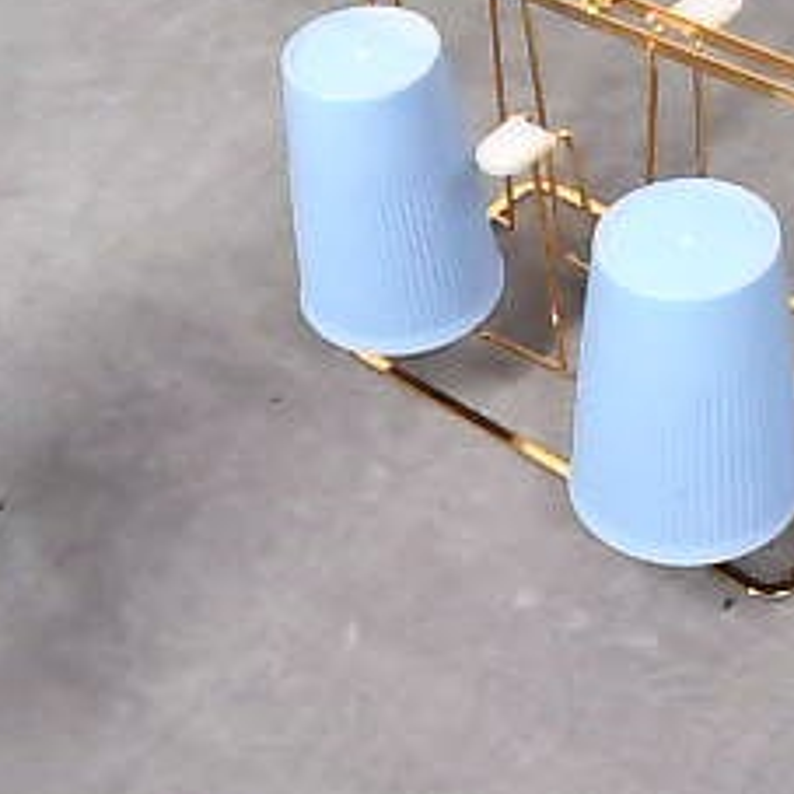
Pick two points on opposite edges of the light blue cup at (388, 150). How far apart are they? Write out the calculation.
Real size: about 11.6 cm
Edges: (374, 9), (408, 350)
Size in pixels = sqrt((408 - 374)^2 + (350 - 9)^2) = 343 px
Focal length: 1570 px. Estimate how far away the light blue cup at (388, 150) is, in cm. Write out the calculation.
Depth = focal length * real size / size in pixels = 1570 * 11.6 / 343 = 53.1 cm
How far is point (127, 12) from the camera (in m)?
0.83
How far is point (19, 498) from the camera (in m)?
0.64
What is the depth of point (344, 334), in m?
0.57
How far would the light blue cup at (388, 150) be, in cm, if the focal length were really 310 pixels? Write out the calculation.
Depth = focal length * real size / size in pixels = 310 * 11.6 / 343 = 10.5 cm
